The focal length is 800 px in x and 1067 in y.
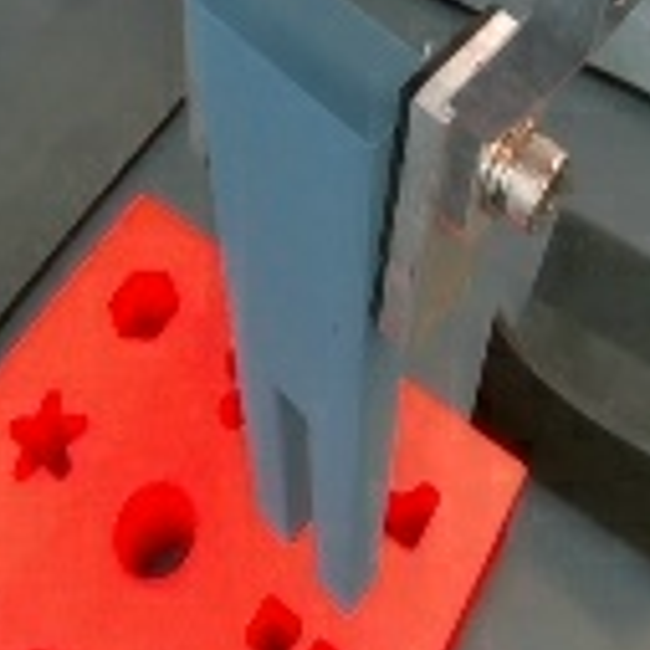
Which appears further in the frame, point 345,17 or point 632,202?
point 632,202

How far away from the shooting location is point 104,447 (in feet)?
1.17

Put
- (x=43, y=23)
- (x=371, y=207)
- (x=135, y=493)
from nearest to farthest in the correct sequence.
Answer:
1. (x=371, y=207)
2. (x=135, y=493)
3. (x=43, y=23)

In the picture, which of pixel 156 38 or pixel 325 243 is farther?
pixel 156 38

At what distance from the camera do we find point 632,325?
0.44m

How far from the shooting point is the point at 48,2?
0.47 meters

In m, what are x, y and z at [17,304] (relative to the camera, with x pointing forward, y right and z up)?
(0.458, -0.179, 0.009)

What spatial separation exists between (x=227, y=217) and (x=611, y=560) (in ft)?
0.98

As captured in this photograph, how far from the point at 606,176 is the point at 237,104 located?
418 mm

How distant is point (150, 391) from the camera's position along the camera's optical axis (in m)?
0.37

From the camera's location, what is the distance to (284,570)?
332 mm

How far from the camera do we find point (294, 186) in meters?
0.13

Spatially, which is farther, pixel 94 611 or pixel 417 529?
pixel 417 529

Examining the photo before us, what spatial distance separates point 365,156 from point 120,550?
26.4cm

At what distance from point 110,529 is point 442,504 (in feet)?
0.47

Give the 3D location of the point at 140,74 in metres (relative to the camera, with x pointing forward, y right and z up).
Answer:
(0.515, -0.119, 0.121)

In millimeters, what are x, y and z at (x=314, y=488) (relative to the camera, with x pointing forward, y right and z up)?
(195, -3, -30)

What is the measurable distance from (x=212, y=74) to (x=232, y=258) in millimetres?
37

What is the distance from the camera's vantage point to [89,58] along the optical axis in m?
0.49

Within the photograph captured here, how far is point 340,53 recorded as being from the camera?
0.399 feet

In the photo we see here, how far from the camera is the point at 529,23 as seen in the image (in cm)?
11.2

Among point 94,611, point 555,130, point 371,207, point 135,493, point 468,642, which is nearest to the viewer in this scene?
point 371,207

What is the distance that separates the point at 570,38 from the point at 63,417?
0.31 m
